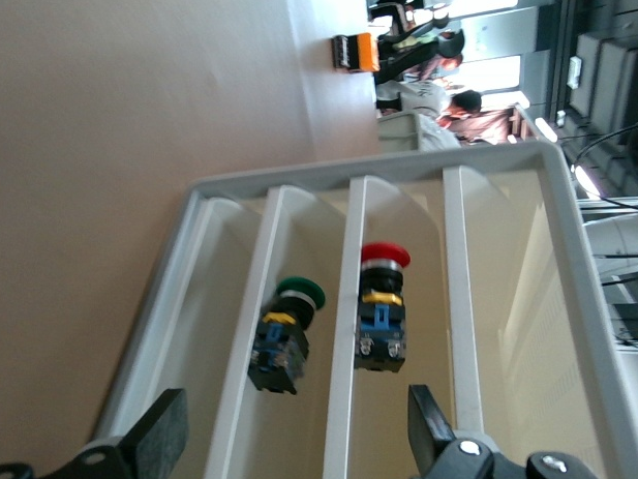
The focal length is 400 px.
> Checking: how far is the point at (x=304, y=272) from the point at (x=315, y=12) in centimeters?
63.4 cm
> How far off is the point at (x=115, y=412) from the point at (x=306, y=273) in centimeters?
16.1 cm
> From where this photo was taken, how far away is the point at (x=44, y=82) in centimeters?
22.9 cm
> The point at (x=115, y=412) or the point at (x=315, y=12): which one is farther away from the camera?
the point at (x=315, y=12)
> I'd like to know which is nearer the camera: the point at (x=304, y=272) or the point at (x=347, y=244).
the point at (x=347, y=244)
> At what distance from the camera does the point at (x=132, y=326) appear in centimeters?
28.3 cm
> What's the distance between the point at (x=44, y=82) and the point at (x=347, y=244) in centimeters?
20.1 cm
